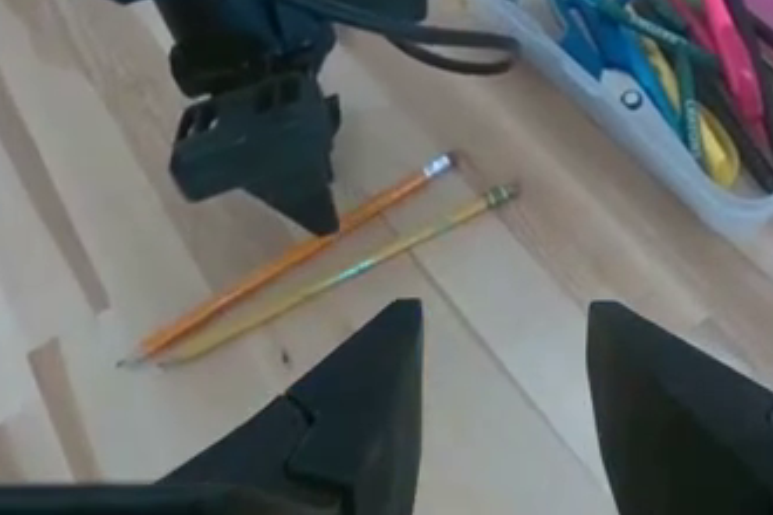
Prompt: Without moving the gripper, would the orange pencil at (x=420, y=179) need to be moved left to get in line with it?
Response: no

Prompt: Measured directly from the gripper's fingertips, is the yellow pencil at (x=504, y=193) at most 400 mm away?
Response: yes

